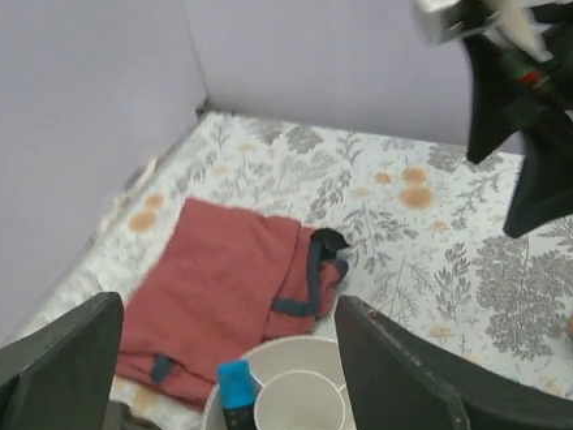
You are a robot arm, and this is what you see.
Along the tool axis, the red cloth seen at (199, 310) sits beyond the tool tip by 19.9 centimetres.
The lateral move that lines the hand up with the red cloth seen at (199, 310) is 3.3 centimetres to the left.
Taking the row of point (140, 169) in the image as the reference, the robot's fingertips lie below it.
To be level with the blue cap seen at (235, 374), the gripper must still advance 8.4 centimetres.
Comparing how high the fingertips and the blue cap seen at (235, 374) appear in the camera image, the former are higher.
